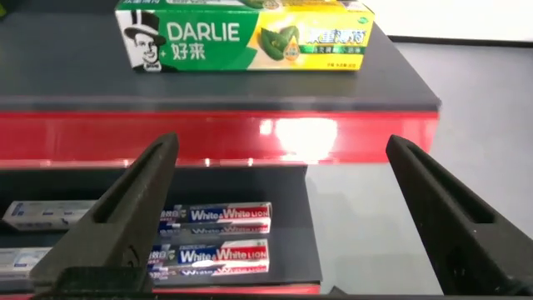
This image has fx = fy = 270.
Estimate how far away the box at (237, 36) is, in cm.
21.0
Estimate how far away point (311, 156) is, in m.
0.22
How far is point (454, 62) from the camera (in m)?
2.07
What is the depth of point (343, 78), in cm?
23.1
